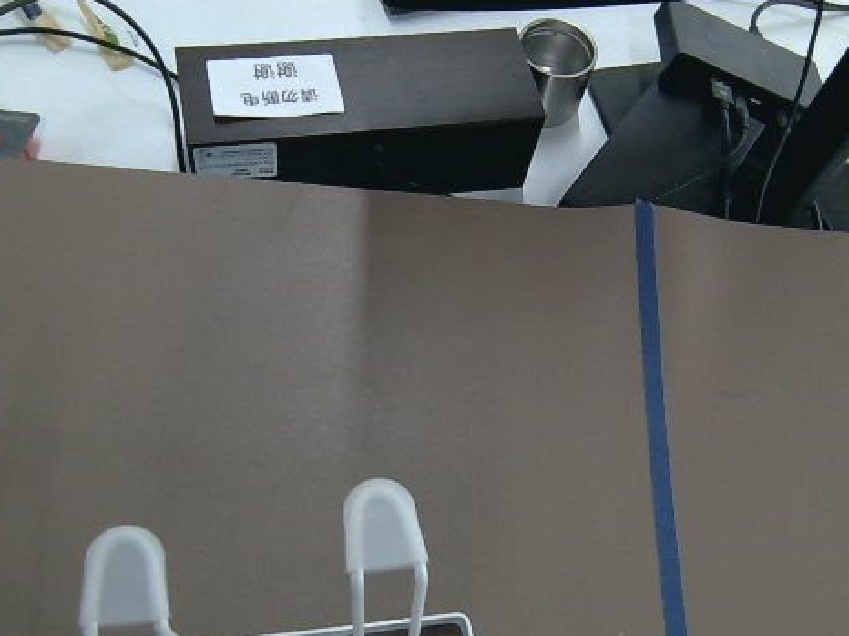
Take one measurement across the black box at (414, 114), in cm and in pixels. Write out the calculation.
Actual size ≈ 22.1 cm
Endpoints: (186, 127), (539, 107)
Size in the image = √((539 − 186)² + (127 − 107)²) = 354 px
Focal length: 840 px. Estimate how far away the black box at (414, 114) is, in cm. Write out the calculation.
Distance from the camera = focal length × actual size ÷ size in the image = 840 × 22.1 ÷ 354 = 52.4 cm
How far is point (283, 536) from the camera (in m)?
0.372
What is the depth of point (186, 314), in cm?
41.2
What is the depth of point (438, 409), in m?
0.406
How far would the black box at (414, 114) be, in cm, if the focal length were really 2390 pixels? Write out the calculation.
Distance from the camera = focal length × actual size ÷ size in the image = 2390 × 22.1 ÷ 354 = 149.2 cm
